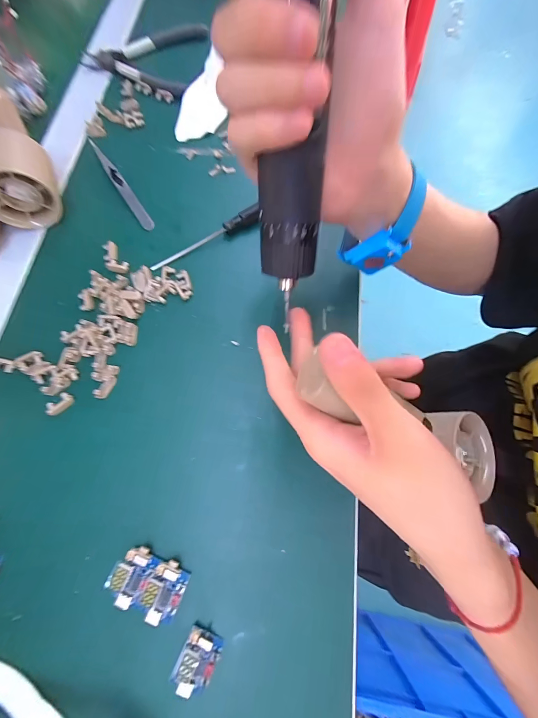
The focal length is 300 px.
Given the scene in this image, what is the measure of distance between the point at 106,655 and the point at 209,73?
1.673 ft

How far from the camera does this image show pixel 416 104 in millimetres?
1407

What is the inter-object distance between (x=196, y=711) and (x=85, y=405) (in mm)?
204

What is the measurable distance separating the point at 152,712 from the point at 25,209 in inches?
15.22

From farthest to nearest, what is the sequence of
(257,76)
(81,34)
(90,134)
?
(81,34) → (90,134) → (257,76)

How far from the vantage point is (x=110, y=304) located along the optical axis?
24.9 centimetres

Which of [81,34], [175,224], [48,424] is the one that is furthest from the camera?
[81,34]

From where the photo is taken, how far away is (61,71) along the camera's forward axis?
117.8 centimetres

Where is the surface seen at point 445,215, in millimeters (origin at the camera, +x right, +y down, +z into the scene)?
(153, -124, 256)

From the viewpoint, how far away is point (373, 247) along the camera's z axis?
209 millimetres

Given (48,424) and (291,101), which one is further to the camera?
(48,424)

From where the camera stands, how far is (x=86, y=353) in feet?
0.786

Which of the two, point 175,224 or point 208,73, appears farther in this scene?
point 208,73

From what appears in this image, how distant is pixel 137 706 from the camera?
6.74 inches

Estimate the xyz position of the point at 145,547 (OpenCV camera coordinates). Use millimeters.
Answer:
(-82, 125, 195)

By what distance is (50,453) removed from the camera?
21.7cm

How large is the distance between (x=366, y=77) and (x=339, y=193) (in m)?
0.050

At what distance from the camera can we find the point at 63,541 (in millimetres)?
201

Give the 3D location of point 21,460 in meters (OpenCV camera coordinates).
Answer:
(-0.180, 0.074, 0.215)

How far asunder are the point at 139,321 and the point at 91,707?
0.244 meters

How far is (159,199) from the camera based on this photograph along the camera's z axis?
29.1cm

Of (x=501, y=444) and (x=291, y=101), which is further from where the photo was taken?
(x=501, y=444)

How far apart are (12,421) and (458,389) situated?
0.418m
